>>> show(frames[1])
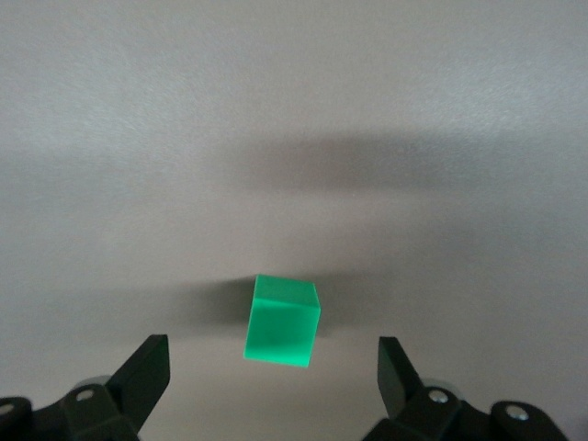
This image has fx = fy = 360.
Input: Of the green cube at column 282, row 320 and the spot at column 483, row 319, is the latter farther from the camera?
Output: yes
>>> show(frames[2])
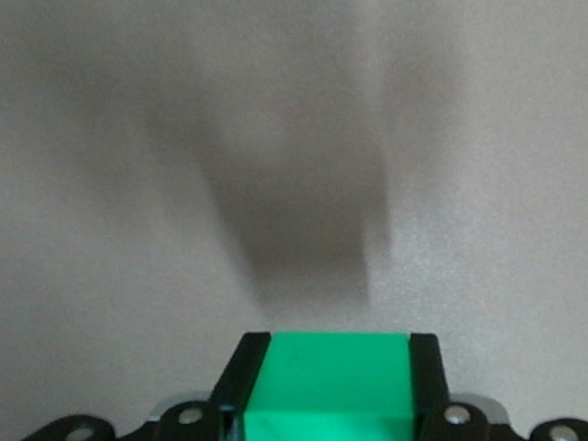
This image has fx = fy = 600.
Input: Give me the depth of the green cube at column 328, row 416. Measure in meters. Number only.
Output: 0.130
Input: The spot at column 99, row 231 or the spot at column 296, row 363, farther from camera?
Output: spot at column 99, row 231
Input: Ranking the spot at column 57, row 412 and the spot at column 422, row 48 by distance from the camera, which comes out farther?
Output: spot at column 57, row 412
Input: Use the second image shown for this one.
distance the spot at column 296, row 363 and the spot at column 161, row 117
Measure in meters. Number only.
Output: 0.088
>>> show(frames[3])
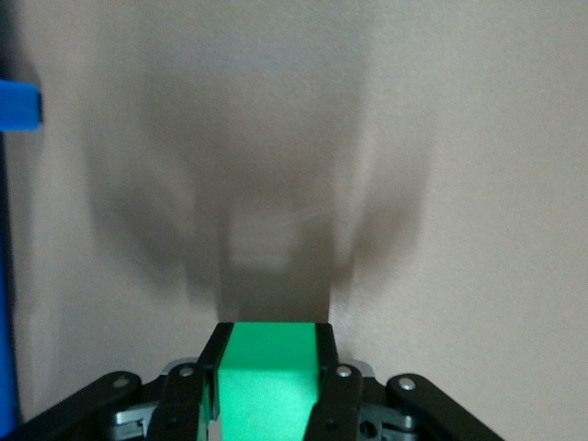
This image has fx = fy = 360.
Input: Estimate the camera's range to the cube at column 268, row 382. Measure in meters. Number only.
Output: 0.123
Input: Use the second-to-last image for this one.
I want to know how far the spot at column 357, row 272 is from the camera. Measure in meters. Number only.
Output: 0.201
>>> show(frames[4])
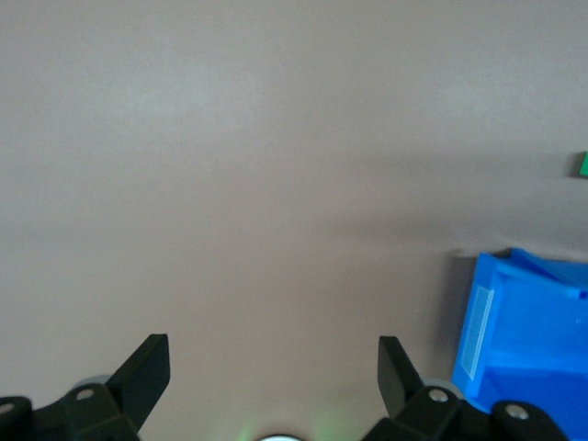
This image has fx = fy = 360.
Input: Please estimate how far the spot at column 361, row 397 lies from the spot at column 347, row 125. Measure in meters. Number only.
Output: 0.471
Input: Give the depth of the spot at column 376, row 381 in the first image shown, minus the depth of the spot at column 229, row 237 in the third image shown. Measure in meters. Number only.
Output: 0.054
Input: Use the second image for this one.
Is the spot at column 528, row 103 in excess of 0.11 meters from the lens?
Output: yes
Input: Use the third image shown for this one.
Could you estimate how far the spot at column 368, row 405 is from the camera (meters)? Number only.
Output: 0.107
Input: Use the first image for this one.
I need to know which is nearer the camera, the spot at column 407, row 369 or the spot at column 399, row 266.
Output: spot at column 407, row 369
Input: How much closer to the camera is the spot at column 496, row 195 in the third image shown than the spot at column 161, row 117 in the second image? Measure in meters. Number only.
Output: 0.044
